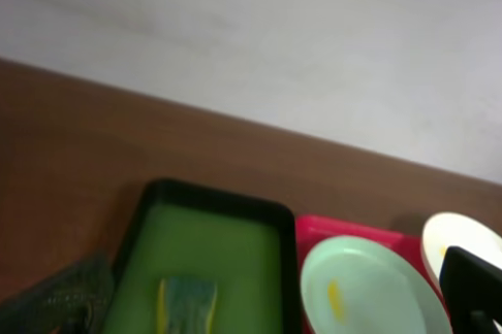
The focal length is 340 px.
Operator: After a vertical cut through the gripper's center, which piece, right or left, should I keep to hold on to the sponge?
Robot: left
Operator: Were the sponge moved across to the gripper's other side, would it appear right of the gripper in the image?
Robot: yes
